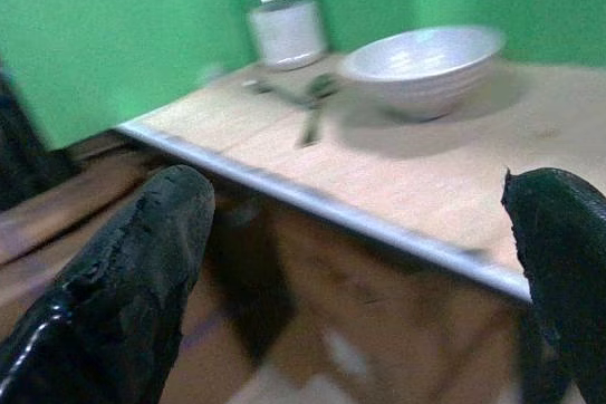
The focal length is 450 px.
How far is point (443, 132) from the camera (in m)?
0.42
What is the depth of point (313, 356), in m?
0.94
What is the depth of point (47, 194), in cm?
90.2
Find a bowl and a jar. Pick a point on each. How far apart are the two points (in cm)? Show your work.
Bowl: at (411, 86), depth ≈ 39.7 cm
Jar: at (284, 16), depth ≈ 68.8 cm
Difference across the image ≈ 20.8 cm
Depth difference = 68.8 − 39.7 = 29.1 cm
Distance = √(difference across the image² + depth difference²) = √(20.8² + 29.1²) = 35.8 cm
